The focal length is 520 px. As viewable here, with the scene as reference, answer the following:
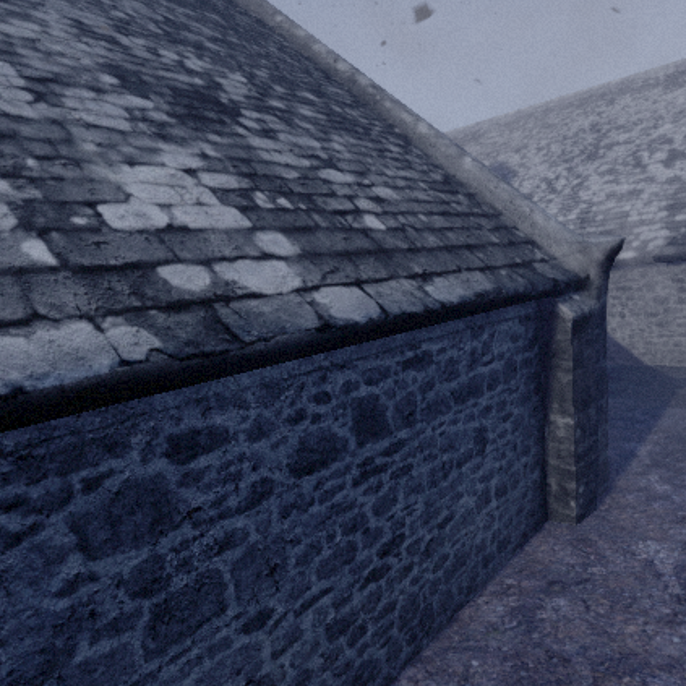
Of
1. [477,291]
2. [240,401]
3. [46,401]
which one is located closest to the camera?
[46,401]

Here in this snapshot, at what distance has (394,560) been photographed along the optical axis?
3929mm

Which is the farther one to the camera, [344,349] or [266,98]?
[266,98]

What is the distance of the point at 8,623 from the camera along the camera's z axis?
6.80ft

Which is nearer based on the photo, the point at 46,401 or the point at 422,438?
the point at 46,401

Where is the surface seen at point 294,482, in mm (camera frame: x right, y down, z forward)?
(-300, 876, 3184)

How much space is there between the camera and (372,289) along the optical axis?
147 inches

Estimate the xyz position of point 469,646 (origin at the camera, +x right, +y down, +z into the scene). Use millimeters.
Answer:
(1076, 2580, 4190)

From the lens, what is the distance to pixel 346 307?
134 inches

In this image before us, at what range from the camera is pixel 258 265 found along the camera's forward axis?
336cm

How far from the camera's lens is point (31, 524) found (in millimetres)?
2143

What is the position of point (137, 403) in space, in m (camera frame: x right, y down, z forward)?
(-0.99, 0.30, 2.52)

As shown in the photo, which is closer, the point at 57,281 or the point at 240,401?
the point at 57,281

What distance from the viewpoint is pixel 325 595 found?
133 inches

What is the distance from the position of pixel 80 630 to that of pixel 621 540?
544 cm

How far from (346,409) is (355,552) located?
1.04 metres

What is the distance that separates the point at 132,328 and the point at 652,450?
8259 millimetres

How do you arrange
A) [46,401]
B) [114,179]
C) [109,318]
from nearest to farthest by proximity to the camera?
[46,401], [109,318], [114,179]

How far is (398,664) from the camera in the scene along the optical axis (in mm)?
3963

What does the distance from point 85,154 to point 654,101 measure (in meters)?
19.6

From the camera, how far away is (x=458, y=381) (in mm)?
4585

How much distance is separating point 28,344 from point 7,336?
83 mm

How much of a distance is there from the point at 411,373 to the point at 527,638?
98.4 inches
